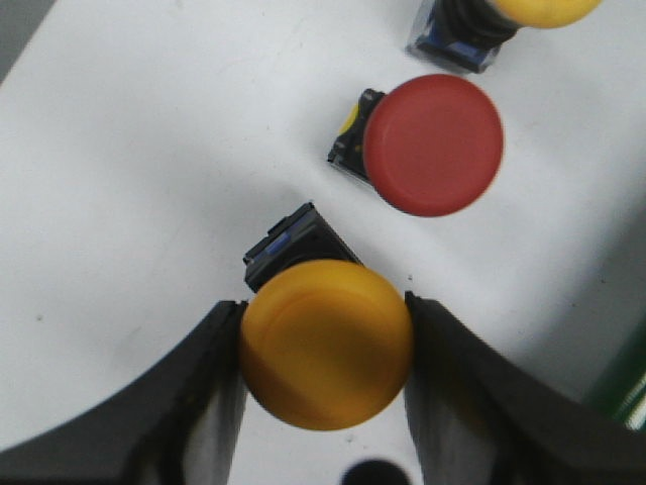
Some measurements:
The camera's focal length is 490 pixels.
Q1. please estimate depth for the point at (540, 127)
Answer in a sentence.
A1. Judging by eye, the point at (540, 127) is 21.1 cm from the camera.

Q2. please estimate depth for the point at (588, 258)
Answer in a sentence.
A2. Judging by eye, the point at (588, 258) is 22.1 cm from the camera.

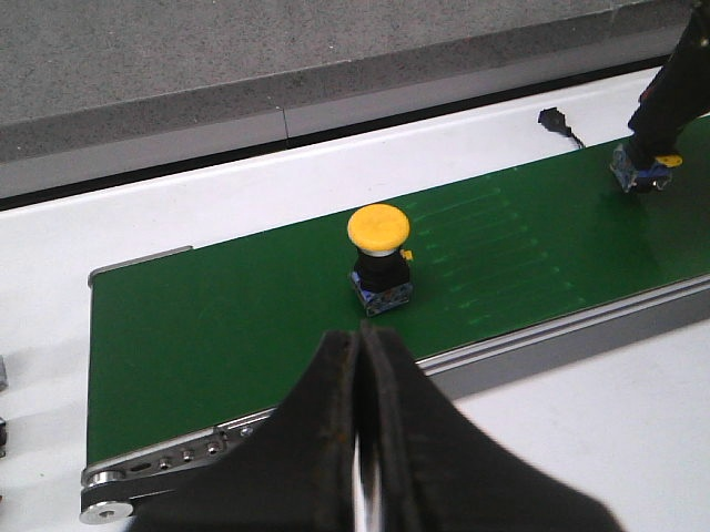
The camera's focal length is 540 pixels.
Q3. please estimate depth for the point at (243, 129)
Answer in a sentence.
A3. Judging by eye, the point at (243, 129) is 57.9 cm from the camera.

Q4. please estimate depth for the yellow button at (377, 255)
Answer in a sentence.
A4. Judging by eye, the yellow button at (377, 255) is 32.1 cm from the camera.

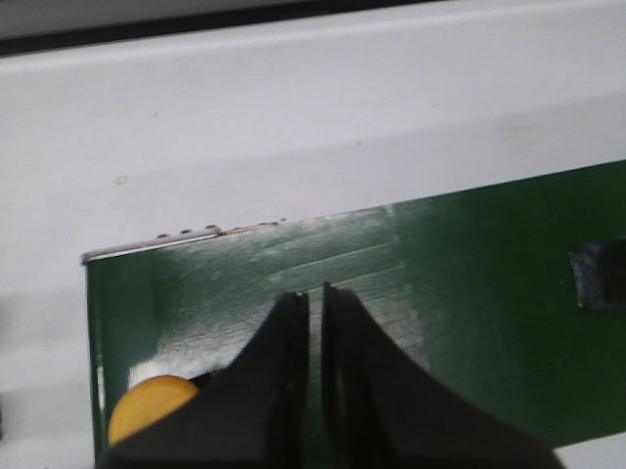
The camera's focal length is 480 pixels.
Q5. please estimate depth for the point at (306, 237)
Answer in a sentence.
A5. Judging by eye, the point at (306, 237) is 27.6 cm from the camera.

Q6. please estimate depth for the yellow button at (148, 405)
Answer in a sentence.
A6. Judging by eye, the yellow button at (148, 405) is 19.0 cm from the camera.

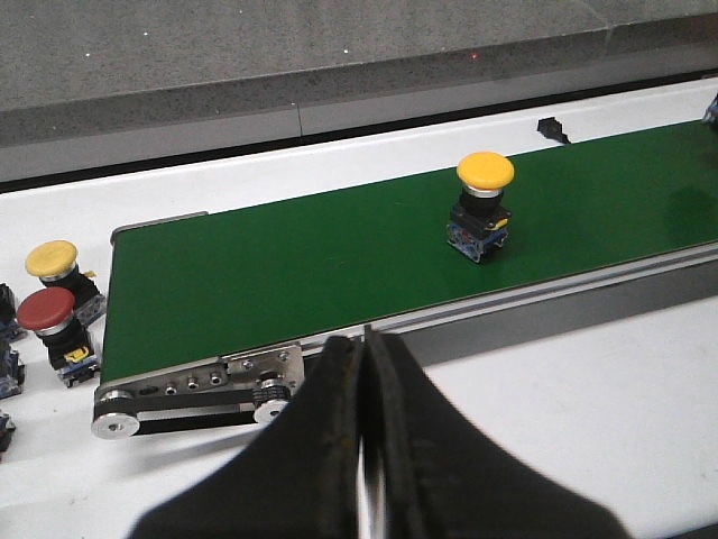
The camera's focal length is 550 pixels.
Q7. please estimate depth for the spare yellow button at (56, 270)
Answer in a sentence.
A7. Judging by eye, the spare yellow button at (56, 270) is 42.7 cm from the camera.

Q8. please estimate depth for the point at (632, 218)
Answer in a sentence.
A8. Judging by eye, the point at (632, 218) is 44.1 cm from the camera.

